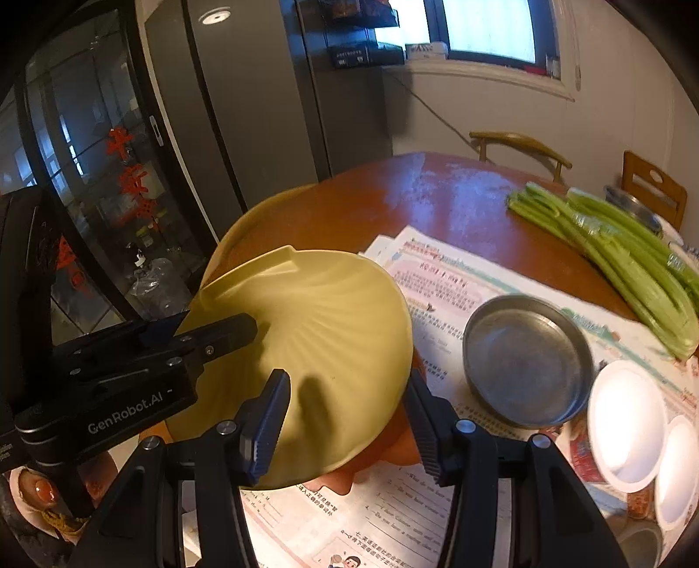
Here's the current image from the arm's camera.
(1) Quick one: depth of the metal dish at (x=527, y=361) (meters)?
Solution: 0.20 meters
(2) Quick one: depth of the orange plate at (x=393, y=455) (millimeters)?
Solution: 150 millimeters
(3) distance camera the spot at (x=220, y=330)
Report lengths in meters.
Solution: 0.13 meters
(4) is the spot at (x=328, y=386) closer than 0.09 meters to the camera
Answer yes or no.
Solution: No
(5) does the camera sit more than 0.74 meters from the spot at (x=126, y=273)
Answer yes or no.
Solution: Yes
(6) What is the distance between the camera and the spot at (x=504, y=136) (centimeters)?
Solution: 87 centimeters
